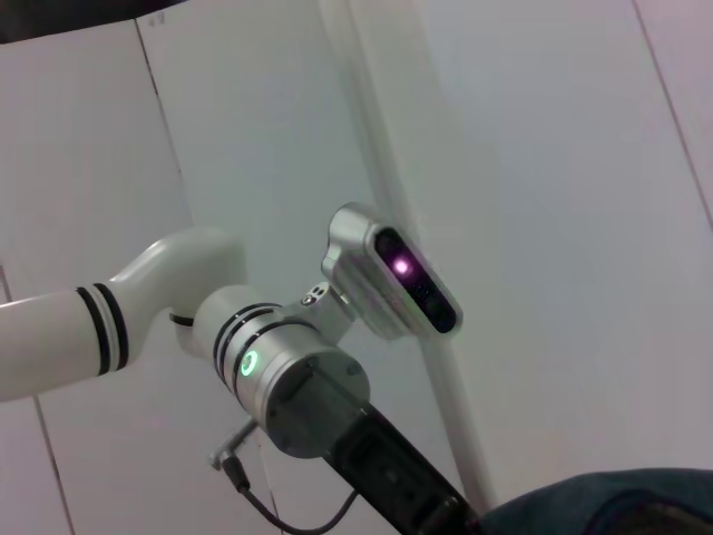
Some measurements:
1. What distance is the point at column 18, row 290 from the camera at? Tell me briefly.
About 133.4 centimetres from the camera.
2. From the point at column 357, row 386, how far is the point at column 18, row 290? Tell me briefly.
It's about 119.8 centimetres.
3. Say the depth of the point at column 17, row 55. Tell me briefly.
That's 137.5 centimetres.
